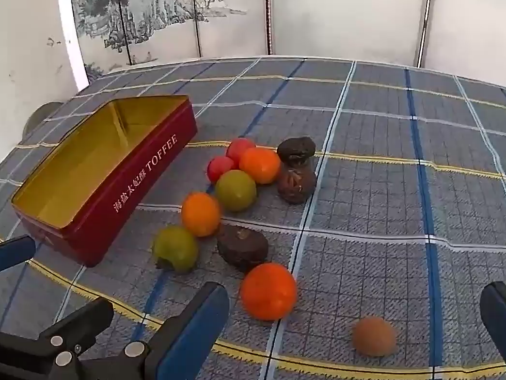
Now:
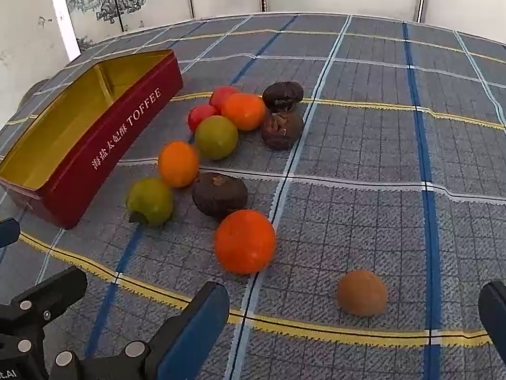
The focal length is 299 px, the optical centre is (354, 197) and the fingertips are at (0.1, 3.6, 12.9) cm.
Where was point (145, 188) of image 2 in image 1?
[170, 236]
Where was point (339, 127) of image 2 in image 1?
[349, 182]
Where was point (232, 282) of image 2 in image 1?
[258, 327]
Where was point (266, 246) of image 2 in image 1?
[288, 295]
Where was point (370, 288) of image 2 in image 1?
[380, 332]
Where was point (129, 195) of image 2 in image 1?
[155, 243]
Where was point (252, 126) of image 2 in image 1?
[269, 180]
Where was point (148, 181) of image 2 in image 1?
[172, 229]
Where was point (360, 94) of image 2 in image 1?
[367, 148]
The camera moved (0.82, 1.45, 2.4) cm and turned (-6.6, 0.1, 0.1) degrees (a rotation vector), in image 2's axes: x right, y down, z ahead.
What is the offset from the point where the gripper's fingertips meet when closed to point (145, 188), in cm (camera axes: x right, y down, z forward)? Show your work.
Match in image 1: (170, 236)
Lens distortion: too large to triangulate
Depth by eye: about 16.7 cm
Right of the camera: about -14.2 cm
Down from the camera: about -0.7 cm
Offset = (right, down, depth) - fingertips = (-14.2, -0.7, 16.7) - (0.1, 3.6, 12.9) = (-14.3, -4.3, 3.8) cm
If I closed now, would that point be between the fingertips? no
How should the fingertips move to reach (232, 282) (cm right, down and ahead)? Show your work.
Match in image 1: (258, 327)
Lens distortion: large, but it mostly cancels out here
With the camera's turn undone = (258, 327) rotated by (6.6, -0.1, -0.1) degrees = (262, 288)
Shift in x = 262 - 232 = 30 px
Pixels from centre = 262 - 354 = -92 px
Depth = (focal length * move right - pixels from centre * move ahead) / shift = (299 * 0.82 - (-92) * 2.4) / 30 = (245.18 - (-220.8)) / 30 = 465.98 / 30 = 15.5 cm
Right of the camera: about -6.9 cm
Down from the camera: about 4.8 cm
Offset = (right, down, depth) - fingertips = (-6.9, 4.8, 15.5) - (0.1, 3.6, 12.9) = (-7.0, 1.2, 2.6) cm
If I closed now, would that point be between the fingertips? no
